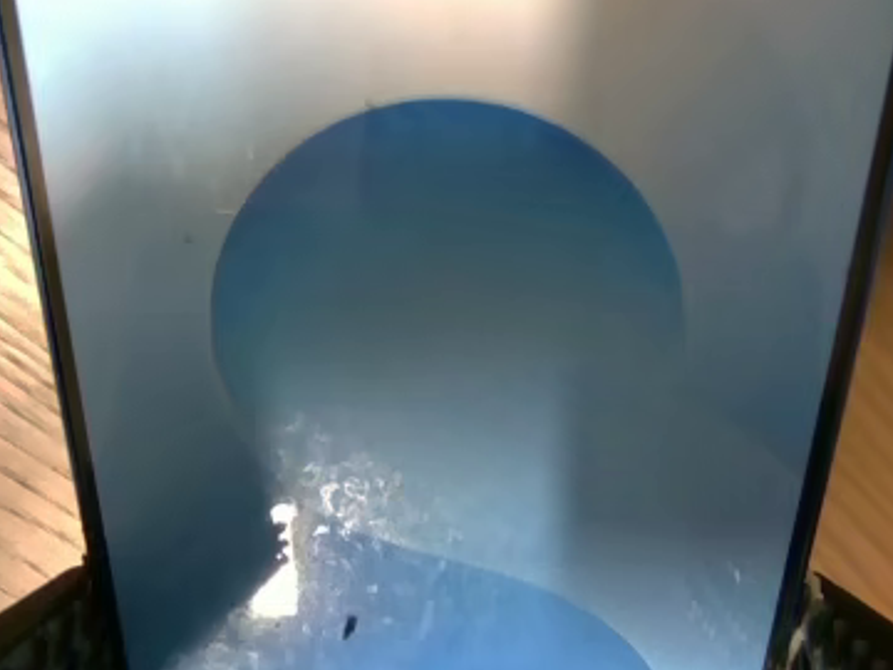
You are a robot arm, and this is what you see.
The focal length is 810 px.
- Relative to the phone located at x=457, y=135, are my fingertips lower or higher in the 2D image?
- lower
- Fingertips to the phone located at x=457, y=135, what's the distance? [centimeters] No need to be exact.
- 6 centimeters
